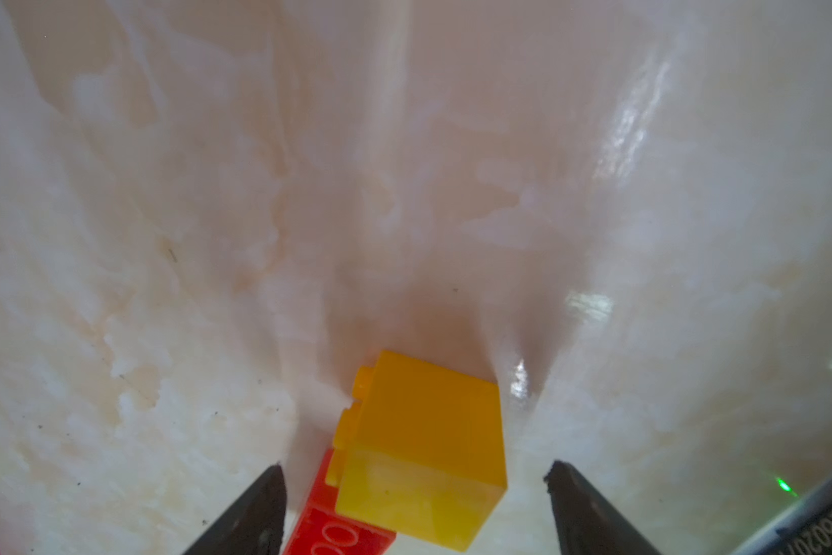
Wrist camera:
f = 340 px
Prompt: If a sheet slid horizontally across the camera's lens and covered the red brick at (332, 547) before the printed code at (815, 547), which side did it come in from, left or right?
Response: left

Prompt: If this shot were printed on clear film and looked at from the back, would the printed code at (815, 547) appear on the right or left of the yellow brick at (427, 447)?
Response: left

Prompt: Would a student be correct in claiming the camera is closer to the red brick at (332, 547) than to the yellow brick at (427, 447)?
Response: no

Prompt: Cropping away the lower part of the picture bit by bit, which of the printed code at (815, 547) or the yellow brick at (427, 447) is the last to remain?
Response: the yellow brick

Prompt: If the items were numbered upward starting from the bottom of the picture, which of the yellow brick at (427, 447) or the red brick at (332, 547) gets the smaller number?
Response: the red brick

